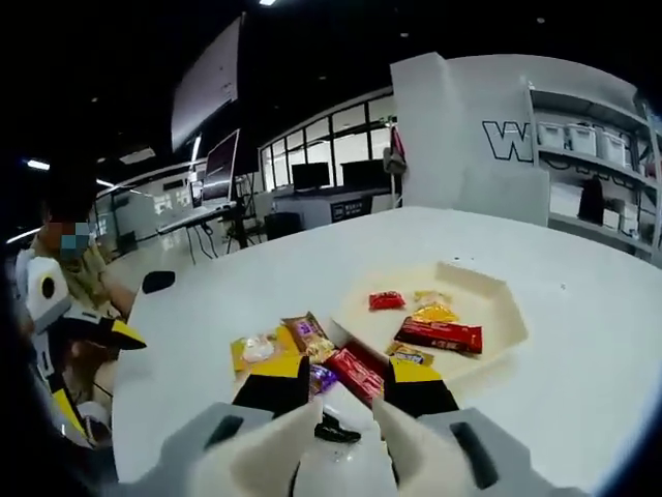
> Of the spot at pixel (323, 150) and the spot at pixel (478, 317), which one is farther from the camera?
The spot at pixel (323, 150)
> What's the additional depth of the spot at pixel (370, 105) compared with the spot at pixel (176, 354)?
2.776 meters
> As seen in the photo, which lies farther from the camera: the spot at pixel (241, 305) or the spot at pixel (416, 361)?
The spot at pixel (241, 305)
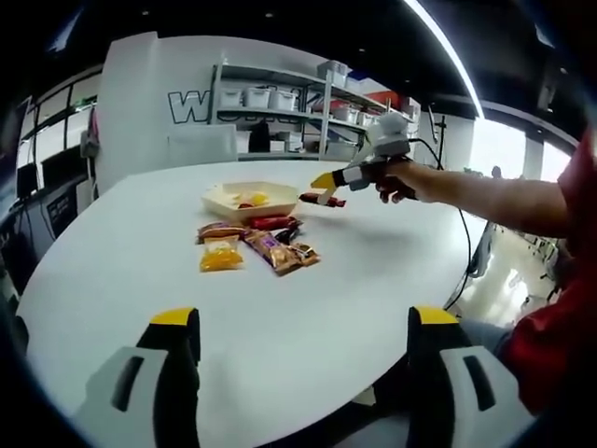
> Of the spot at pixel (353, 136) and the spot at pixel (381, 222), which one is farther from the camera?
The spot at pixel (353, 136)
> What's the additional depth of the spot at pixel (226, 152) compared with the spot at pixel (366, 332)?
0.948 meters
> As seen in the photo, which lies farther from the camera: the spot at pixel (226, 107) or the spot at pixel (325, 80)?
The spot at pixel (325, 80)
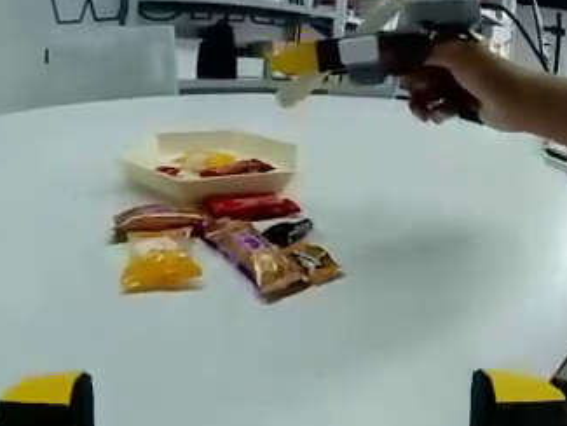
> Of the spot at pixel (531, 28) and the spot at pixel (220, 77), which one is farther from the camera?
The spot at pixel (531, 28)
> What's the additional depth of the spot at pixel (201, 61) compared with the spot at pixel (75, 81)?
1.456 meters
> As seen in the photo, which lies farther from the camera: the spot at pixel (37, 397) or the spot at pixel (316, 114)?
The spot at pixel (316, 114)
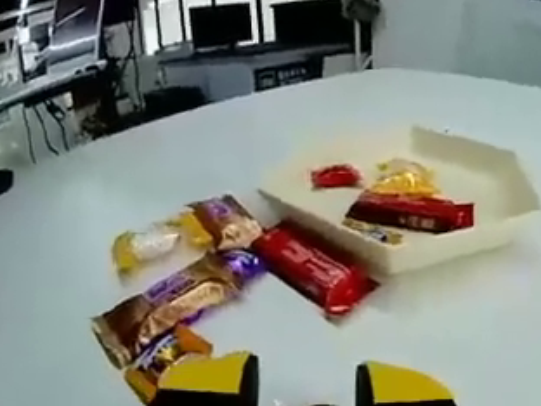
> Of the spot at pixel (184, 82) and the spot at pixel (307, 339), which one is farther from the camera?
The spot at pixel (184, 82)
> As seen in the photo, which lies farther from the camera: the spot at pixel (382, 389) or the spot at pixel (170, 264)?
The spot at pixel (170, 264)
